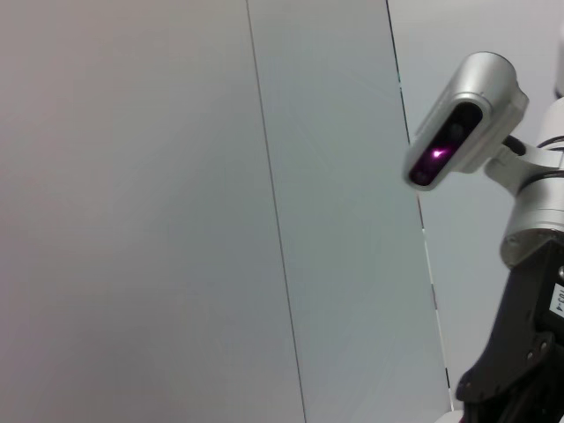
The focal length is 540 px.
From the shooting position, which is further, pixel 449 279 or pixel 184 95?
pixel 449 279

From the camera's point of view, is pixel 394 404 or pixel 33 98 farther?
pixel 394 404

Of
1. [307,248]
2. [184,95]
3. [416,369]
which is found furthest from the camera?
[416,369]

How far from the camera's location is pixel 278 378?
26.07 inches

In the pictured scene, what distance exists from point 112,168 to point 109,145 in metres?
0.023

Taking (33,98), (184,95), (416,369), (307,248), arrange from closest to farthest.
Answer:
(33,98)
(184,95)
(307,248)
(416,369)

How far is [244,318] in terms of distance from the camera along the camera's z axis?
2.077ft

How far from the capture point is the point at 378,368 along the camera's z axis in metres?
0.819

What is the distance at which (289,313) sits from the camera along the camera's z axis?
69.2 cm

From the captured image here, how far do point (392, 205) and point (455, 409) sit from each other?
38.4 centimetres

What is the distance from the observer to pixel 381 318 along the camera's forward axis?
0.842 m

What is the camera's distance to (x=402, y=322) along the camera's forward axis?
0.883m

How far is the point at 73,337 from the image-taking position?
0.483 meters

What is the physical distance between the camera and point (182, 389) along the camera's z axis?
558 millimetres

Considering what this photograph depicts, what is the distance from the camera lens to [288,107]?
74.5 centimetres

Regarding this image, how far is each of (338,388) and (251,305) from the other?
0.660 feet

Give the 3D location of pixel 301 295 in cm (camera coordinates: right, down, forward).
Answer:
(3.4, 10.9, 71.4)

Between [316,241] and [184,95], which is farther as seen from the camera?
[316,241]

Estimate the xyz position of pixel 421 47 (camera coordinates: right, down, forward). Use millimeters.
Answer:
(255, -293, 949)

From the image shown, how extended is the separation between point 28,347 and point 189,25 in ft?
1.284

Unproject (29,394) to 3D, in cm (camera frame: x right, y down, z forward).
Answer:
(-20.5, 15.0, 45.0)

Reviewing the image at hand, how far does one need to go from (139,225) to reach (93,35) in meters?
0.194

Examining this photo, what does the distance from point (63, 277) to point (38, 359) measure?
7.2 centimetres
